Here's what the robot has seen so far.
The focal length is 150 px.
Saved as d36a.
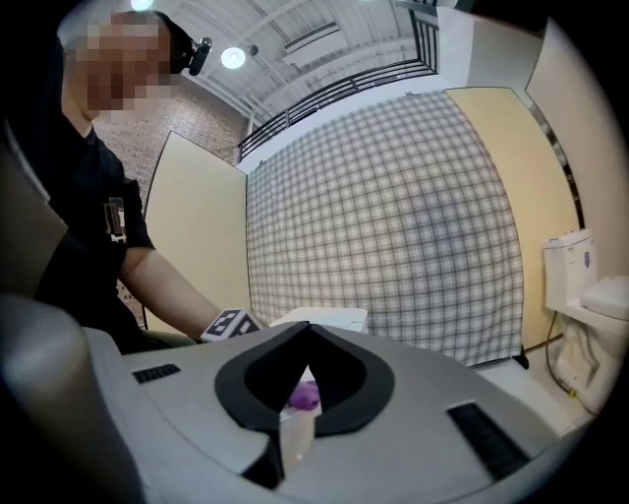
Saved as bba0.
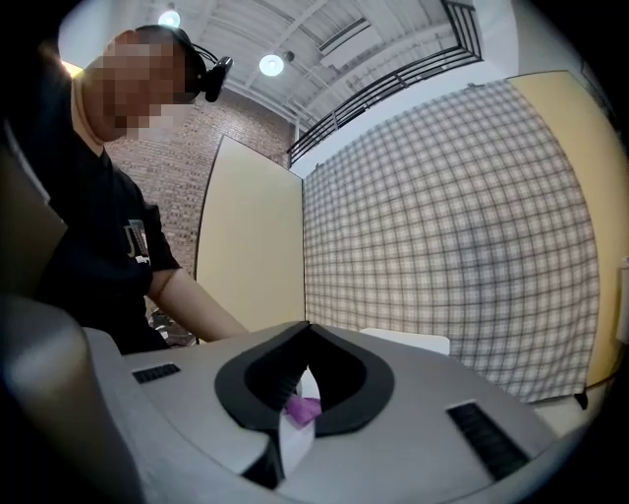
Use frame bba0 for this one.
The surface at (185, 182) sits one hundred seventy-two centimetres from the camera.
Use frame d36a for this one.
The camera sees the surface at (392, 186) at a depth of seventy-four centimetres.
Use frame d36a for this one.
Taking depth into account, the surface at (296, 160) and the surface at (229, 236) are eighty-six centimetres apart.
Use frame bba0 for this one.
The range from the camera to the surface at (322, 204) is one hundred twenty-three centimetres.
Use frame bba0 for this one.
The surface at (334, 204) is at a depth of one hundred twelve centimetres.
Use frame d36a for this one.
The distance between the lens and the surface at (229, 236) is one hundred nineteen centimetres.
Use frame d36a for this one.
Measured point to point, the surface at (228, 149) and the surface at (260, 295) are three hundred forty-two centimetres apart.
